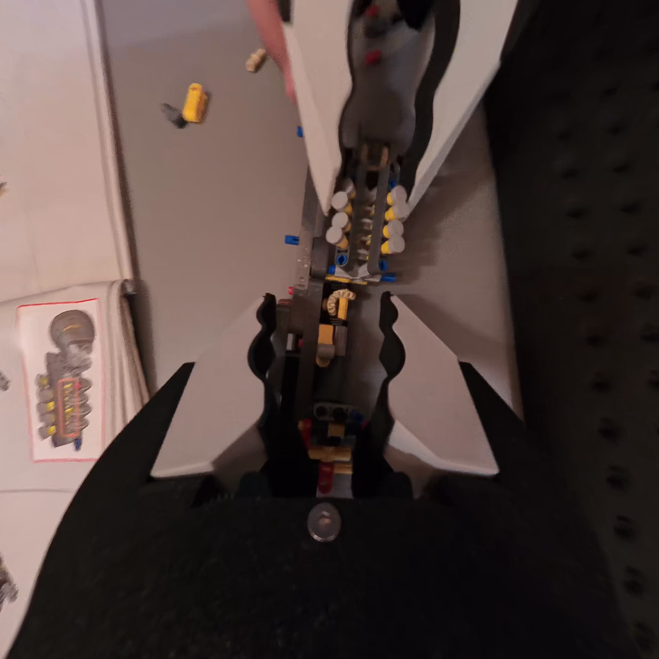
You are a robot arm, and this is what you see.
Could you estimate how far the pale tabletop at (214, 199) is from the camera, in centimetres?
18.6

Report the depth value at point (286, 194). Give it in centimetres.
18.1

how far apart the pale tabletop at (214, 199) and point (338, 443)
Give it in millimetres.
173

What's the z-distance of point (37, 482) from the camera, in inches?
6.7

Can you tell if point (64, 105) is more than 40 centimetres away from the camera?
no

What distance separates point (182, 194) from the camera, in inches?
7.4

